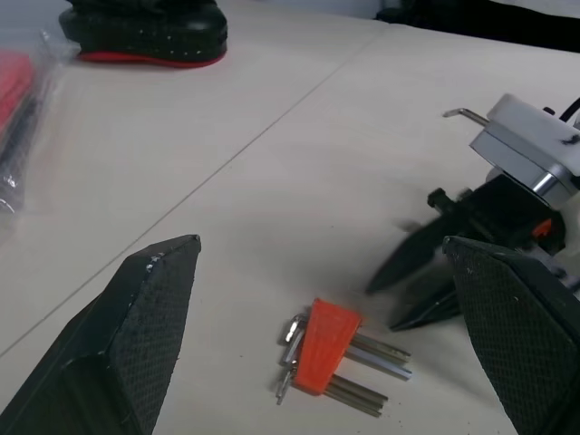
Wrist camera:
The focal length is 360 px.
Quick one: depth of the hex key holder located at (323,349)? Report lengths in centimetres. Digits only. 18.1
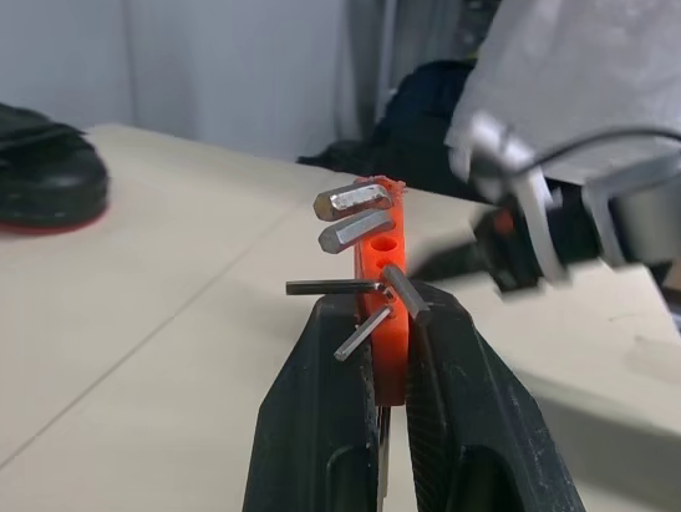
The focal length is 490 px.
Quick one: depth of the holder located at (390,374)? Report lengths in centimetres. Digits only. 7.9
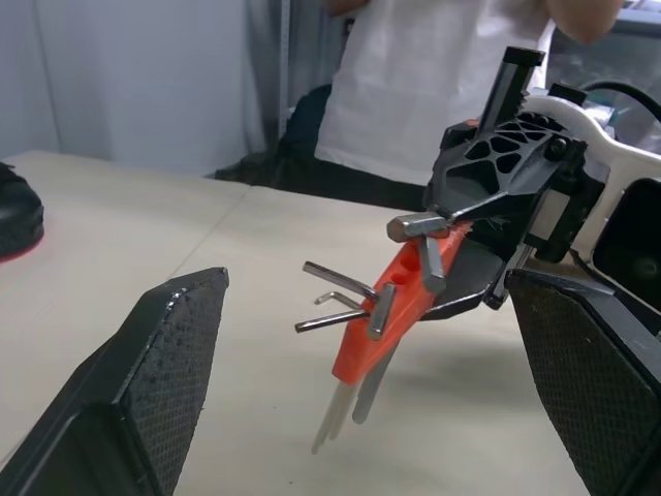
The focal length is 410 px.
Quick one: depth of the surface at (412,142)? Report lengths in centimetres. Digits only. 68.5
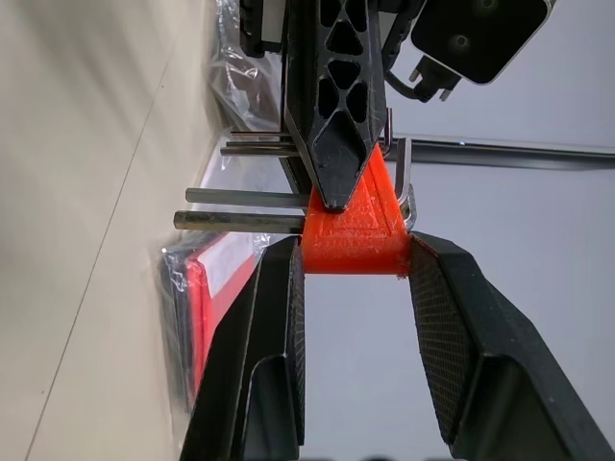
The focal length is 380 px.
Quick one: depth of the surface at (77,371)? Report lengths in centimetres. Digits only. 27.6
